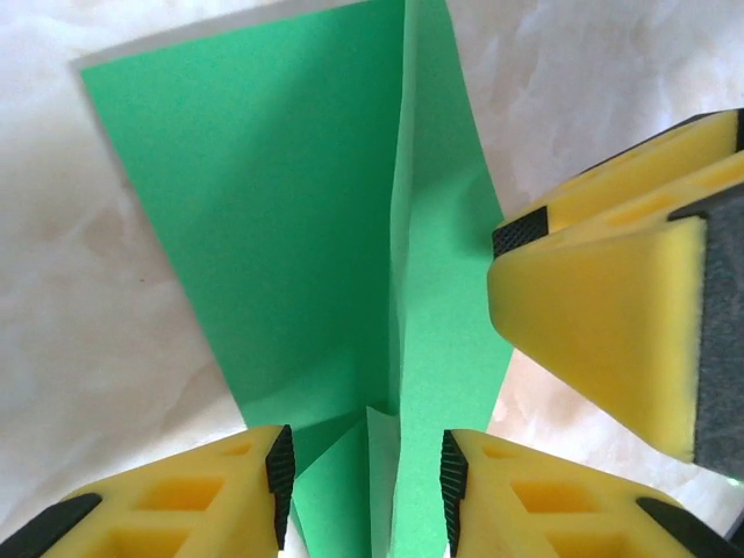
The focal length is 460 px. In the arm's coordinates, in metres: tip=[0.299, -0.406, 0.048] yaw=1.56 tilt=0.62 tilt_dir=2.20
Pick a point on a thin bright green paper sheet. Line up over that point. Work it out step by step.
Thin bright green paper sheet: at (300, 154)
Going straight down, the gripper lands at: (311, 403)
Gap right in the picture ~ -0.003 m
Gap up in the picture ~ 0.064 m
Picture right, in the arm's axes = (cos(yaw), sin(yaw)) = (cos(1.56), sin(1.56)) = (0.011, 1.000)
Picture up, in the arm's axes = (-sin(yaw), cos(yaw)) = (-1.000, 0.011)
Move = gap right * picture right + gap up * picture up = -0.003 * (0.011, 1.000) + 0.064 * (-1.000, 0.011) = (-0.064, -0.002) m
New position = tip + move = (0.299, -0.406) + (-0.064, -0.002) = (0.235, -0.408) m
Length of the move = sqrt((-0.064)**2 + (-0.002)**2) = 0.064 m
Already lined up (within 0.02 m)? 0.064 >= 0.02, so no
